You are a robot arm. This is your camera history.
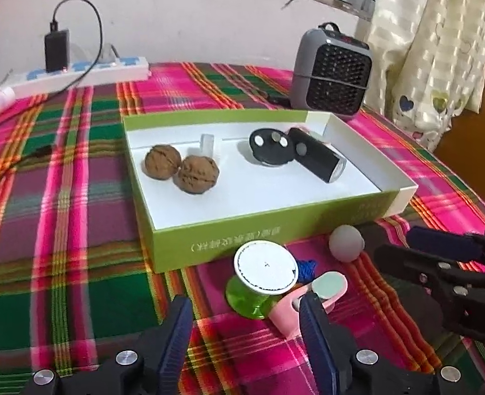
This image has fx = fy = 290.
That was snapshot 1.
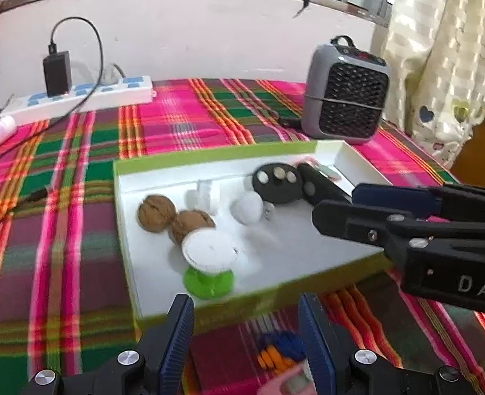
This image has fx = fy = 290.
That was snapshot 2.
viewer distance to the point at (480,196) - 128 millimeters.
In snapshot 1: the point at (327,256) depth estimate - 199 millimeters.
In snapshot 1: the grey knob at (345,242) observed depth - 187 millimeters.
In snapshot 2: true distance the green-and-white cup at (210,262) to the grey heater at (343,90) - 281 millimeters.
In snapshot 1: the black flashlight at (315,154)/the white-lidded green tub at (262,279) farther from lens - The black flashlight.
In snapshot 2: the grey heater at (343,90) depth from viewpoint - 331 millimeters.
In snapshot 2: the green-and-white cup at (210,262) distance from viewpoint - 160 millimeters.
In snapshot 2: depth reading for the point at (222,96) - 471 millimeters.
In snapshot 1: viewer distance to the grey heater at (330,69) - 356 millimeters.
